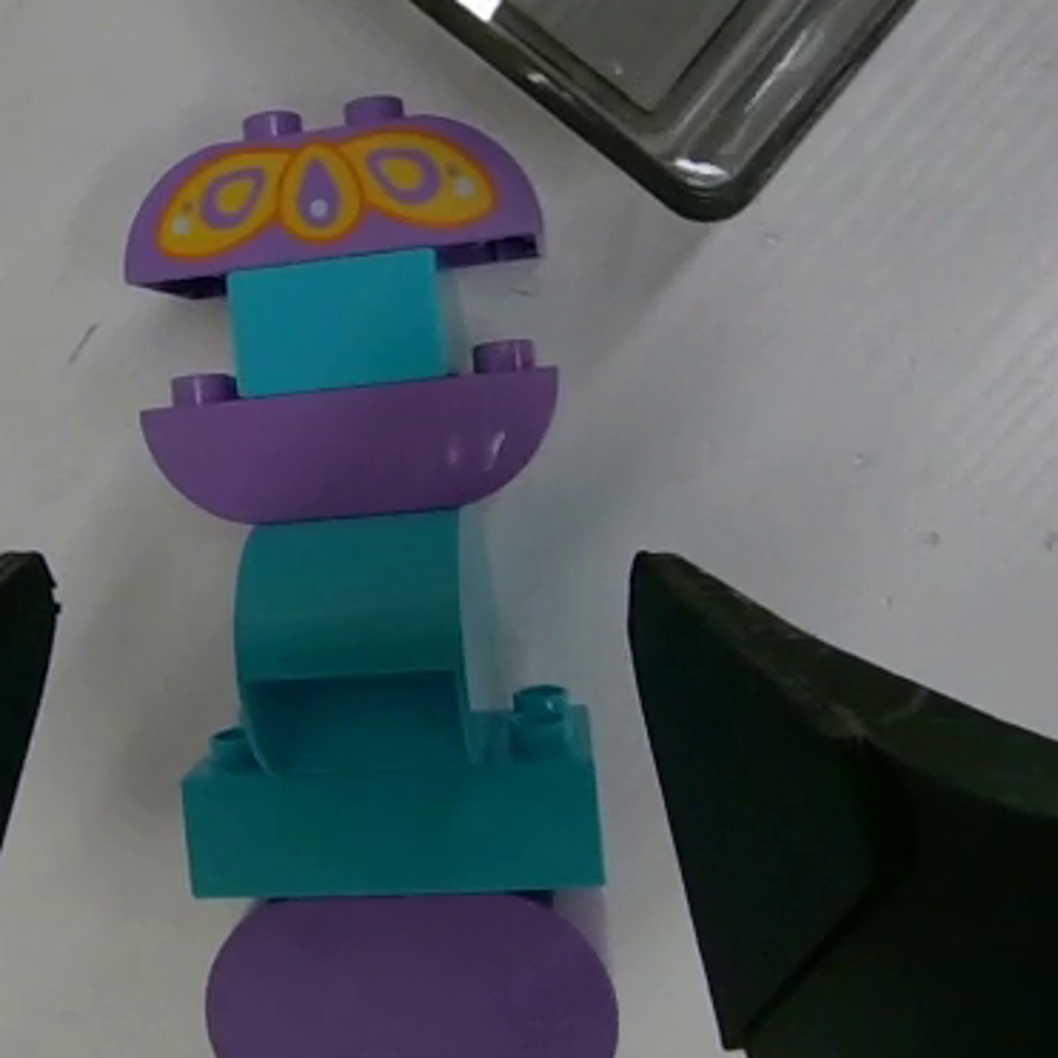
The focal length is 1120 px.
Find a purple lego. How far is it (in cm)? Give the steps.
Pixel: (389, 181)
Edges: (139, 214), (518, 168)
Apparent size = sqrt((518 - 139)^2 + (214 - 168)^2) = 382 px
Physical size ≈ 5.8 cm
Depth = focal length * physical size / apparent size = 1120 * 5.8 / 382 = 17.0 cm
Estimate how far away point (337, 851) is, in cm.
16.9
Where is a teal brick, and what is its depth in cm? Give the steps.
Pixel: (332, 323)
Edges: (235, 335), (442, 311)
Apparent size = sqrt((442 - 235)^2 + (335 - 311)^2) = 208 px
Physical size ≈ 3.1 cm
Depth = focal length * physical size / apparent size = 1120 * 3.1 / 208 = 16.7 cm
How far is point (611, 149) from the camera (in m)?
0.130
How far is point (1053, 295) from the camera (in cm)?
18.5
